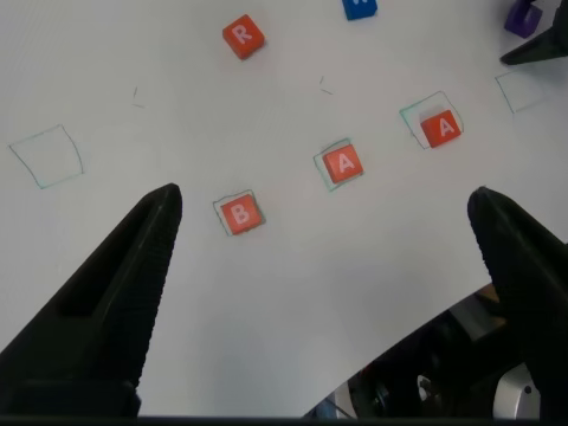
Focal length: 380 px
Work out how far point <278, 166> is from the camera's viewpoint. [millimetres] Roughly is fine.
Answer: 382 millimetres
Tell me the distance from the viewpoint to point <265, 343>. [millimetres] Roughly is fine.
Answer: 370 millimetres
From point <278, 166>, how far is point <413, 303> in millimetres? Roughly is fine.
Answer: 198 millimetres
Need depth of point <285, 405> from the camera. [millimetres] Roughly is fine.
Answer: 368 millimetres
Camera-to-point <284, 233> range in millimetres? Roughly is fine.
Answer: 379 millimetres
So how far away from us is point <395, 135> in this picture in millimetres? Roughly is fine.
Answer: 400 millimetres
